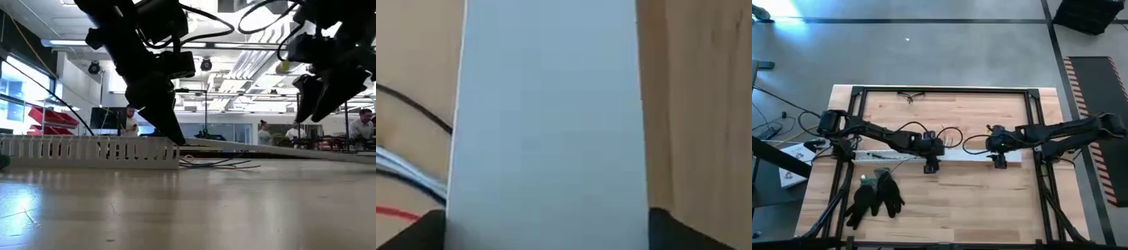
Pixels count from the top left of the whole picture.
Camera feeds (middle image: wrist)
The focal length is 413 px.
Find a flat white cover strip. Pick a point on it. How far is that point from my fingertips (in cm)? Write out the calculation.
Where the fingertips would meet: at (542, 231), depth ≈ 11.0 cm
Flat white cover strip: at (548, 106), depth ≈ 10.5 cm
Ahead = object depth − fingertip depth = 10.5 − 11.0 = -0.5 cm
Right of the fingertips ≈ 0.1 cm
Down from the fingertips ≈ -3.3 cm
Distance = √(ahead² + right² + down²) = √((-0.5)² + 0.1² + (-3.3)²) = 3.3 cm
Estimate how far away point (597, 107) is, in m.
0.105
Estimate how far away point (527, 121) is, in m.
0.104
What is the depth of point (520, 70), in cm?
10.8
